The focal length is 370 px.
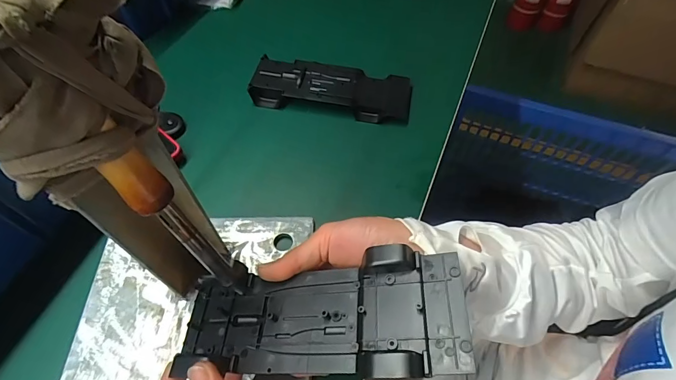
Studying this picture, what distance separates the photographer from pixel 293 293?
0.260 metres

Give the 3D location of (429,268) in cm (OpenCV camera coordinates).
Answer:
(5.9, 5.0, 23.5)

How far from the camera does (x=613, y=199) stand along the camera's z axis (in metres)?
1.044

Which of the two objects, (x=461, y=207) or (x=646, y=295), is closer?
(x=646, y=295)

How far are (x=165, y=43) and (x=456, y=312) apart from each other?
0.593 metres

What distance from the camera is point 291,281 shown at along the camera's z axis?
26.6cm

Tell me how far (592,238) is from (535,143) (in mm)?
758

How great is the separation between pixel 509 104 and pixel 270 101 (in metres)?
0.698

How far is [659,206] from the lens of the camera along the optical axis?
27.3cm

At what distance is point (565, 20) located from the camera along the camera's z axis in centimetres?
180.4

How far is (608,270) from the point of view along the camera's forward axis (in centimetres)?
30.6

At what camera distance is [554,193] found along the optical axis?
112.7 centimetres

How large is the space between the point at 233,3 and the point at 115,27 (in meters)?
0.477

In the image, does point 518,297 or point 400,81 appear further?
point 400,81

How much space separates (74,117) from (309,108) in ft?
1.028

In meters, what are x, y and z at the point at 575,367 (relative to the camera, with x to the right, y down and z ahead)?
(0.228, 0.170, 0.351)

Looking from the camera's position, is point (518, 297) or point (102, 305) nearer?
point (518, 297)

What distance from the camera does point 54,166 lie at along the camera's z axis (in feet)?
0.515

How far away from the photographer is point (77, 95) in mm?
144

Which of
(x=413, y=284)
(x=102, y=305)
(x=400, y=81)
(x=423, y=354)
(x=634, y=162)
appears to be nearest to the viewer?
(x=423, y=354)

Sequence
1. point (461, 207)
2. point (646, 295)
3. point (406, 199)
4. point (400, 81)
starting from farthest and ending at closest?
point (461, 207) > point (400, 81) > point (406, 199) > point (646, 295)

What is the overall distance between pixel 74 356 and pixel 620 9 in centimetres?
171.4

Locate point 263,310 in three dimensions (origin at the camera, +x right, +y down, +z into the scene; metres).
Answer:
(-0.052, 0.085, 0.258)
